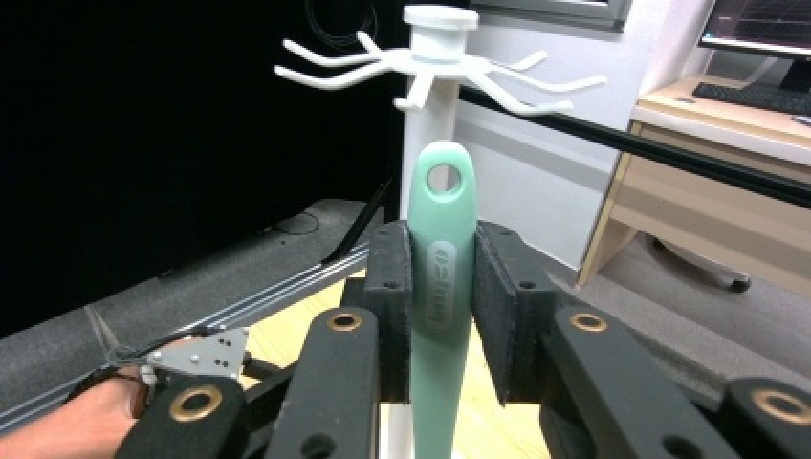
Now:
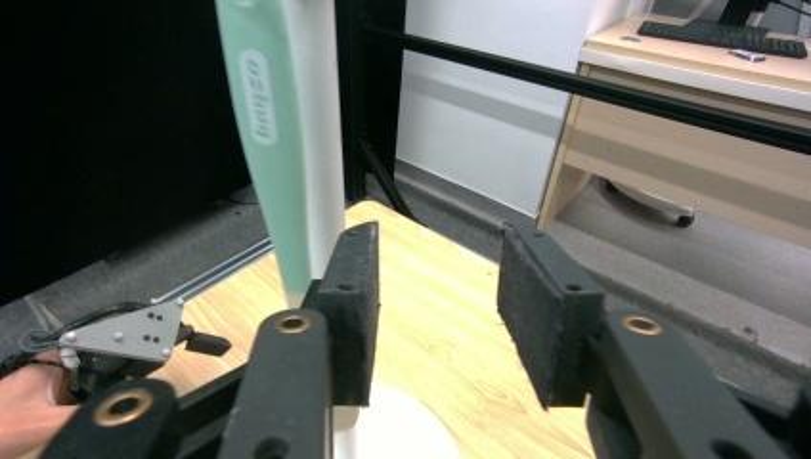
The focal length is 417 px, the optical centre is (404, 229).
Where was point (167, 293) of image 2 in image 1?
[211, 314]
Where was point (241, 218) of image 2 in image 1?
[286, 248]
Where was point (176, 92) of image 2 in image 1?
[242, 127]
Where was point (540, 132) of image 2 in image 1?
[587, 186]
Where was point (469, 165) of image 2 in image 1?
[512, 212]
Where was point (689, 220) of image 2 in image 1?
[745, 286]
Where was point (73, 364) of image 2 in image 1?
[151, 381]
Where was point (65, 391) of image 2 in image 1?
[141, 405]
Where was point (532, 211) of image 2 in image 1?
[575, 263]
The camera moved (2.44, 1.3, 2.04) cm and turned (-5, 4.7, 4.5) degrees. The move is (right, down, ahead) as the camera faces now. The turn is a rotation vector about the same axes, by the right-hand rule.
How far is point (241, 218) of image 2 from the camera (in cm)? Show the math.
Same point in image 1: (286, 248)
Lens distortion: small
Corrected for the turn = (286, 248) rotated by (5, -4.7, -4.5) degrees = (249, 222)
Disparity in x = 249 - 241 = 8 px, too small to triangulate
Depth ~ 167.1 cm
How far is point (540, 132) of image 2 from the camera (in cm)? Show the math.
Same point in image 1: (587, 186)
Lens distortion: small
Corrected for the turn = (587, 186) rotated by (5, -4.7, -4.5) degrees = (545, 138)
Disparity in y = 138 - 132 = 6 px, too small to triangulate
Depth ~ 144.3 cm
